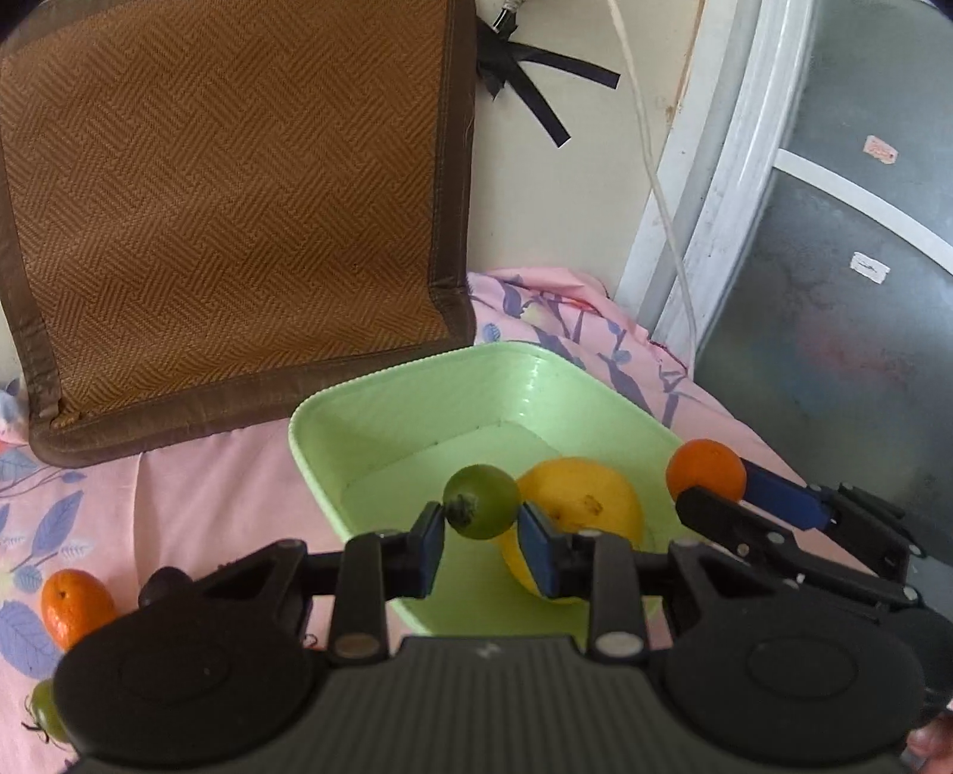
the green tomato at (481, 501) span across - 2.7 centimetres
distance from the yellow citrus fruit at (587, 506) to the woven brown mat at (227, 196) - 28.8 centimetres
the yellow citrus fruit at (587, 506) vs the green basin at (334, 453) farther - the green basin
